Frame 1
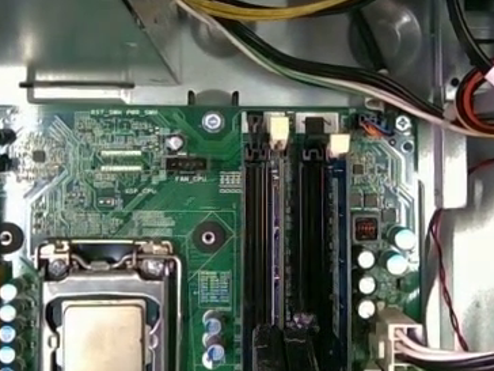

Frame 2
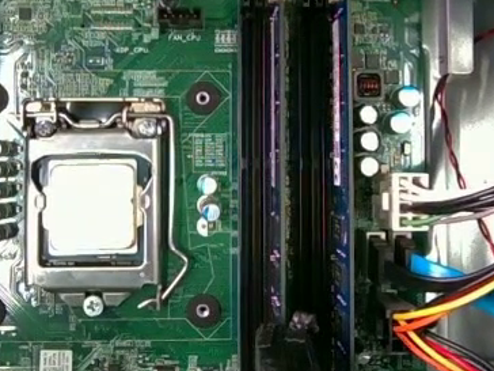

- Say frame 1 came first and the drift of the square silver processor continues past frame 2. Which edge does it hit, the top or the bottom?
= the top
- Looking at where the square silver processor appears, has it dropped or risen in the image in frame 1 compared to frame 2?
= dropped
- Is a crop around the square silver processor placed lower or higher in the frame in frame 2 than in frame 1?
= higher
